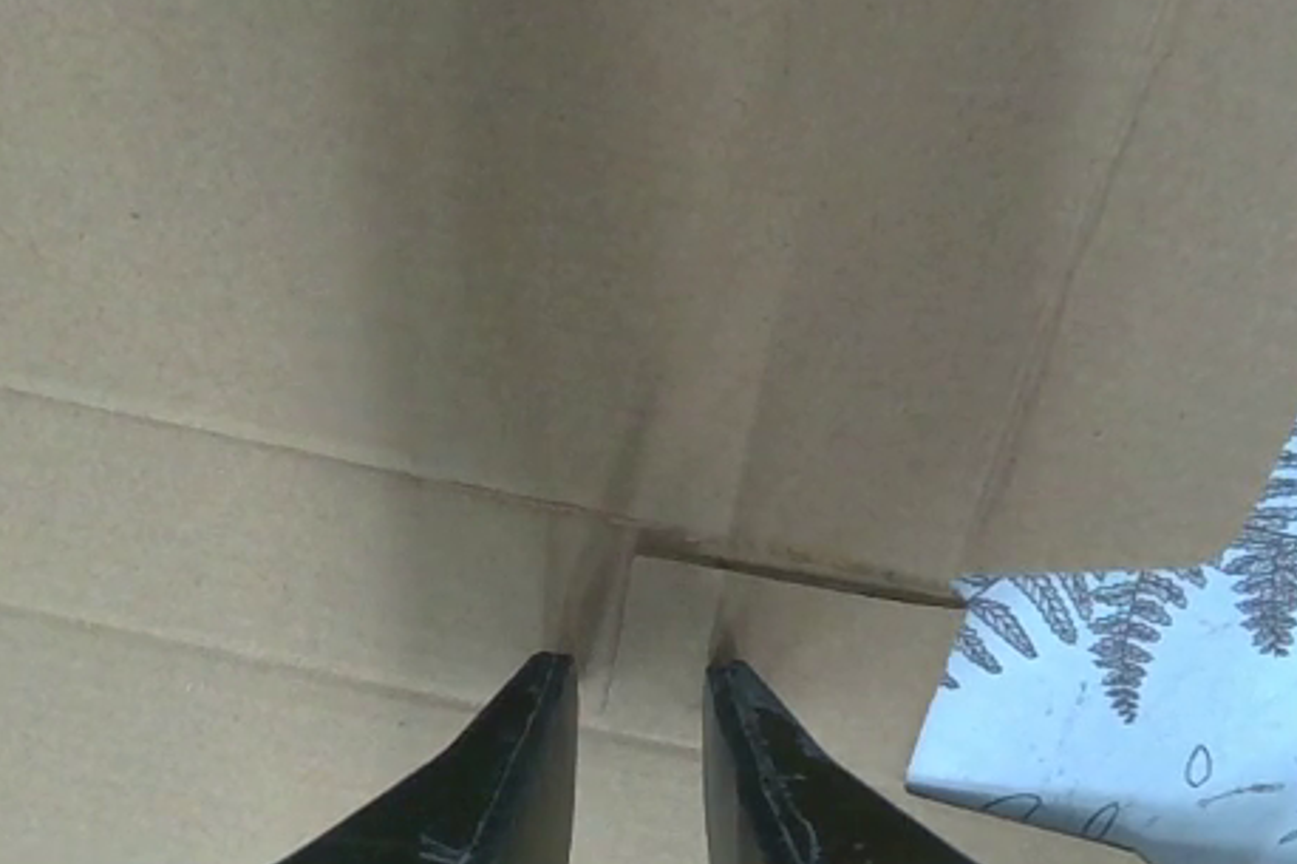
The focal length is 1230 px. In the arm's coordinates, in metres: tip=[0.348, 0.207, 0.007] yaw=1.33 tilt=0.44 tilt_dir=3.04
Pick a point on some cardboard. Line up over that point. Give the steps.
Cardboard: pixel (281, 154)
Spot straight below the gripper: (639, 668)
Error right in the picture ≈ -0.037 m
Error up in the picture ≈ 0.062 m
Picture right, in the arm's axes = (cos(yaw), sin(yaw)) = (cos(1.33), sin(1.33)) = (0.238, 0.971)
Picture up, in the arm's axes = (-sin(yaw), cos(yaw)) = (-0.971, 0.238)
Move = error right × picture right + error up × picture up = -0.037 × (0.238, 0.971) + 0.062 × (-0.971, 0.238) = (-0.069, -0.021) m
Target = tip + move = (0.348, 0.207) + (-0.069, -0.021) = (0.279, 0.186) m
Length of the move = √((-0.069)² + (-0.021)²) = 0.072 m
Lined up before the move (within 0.02 m)? 0.072 ≥ 0.02, so no
